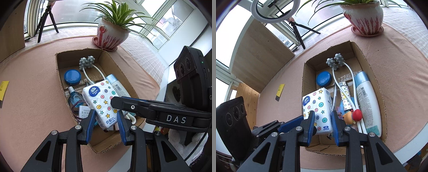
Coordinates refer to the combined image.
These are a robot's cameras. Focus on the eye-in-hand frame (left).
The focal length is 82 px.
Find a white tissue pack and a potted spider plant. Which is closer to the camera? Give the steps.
White tissue pack: pixel (102, 104), depth ≈ 12.4 cm
Potted spider plant: pixel (112, 35), depth ≈ 29.4 cm
Comparison: 12.4 < 29.4
Closer to the camera: white tissue pack
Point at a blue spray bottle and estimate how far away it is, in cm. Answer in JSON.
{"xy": [74, 97], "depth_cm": 19.0}
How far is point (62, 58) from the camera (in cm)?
19.8
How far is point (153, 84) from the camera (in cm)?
42.0
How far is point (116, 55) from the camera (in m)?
0.397
